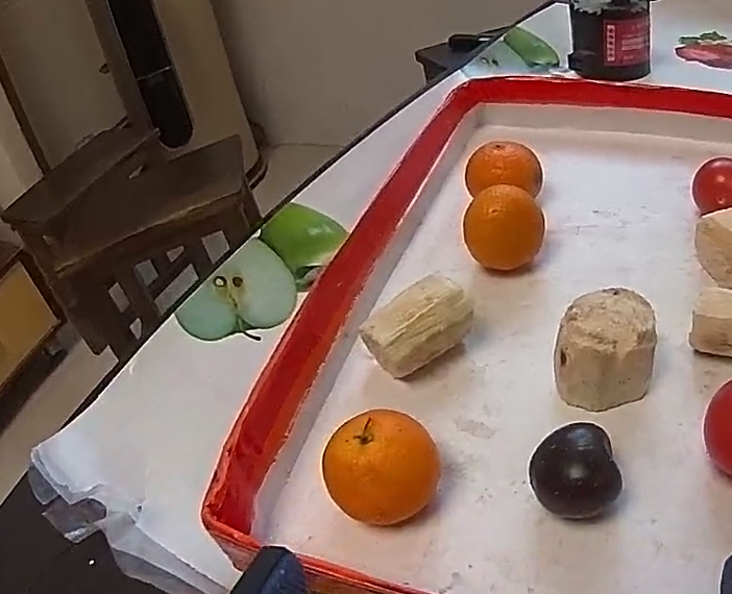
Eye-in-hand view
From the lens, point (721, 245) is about 22.4 cm away.
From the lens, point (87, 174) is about 138.4 cm away.
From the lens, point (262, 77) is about 212.4 cm away.
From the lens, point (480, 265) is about 27.5 cm away.
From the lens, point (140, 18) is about 165.0 cm away.
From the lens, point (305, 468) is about 21.6 cm away.
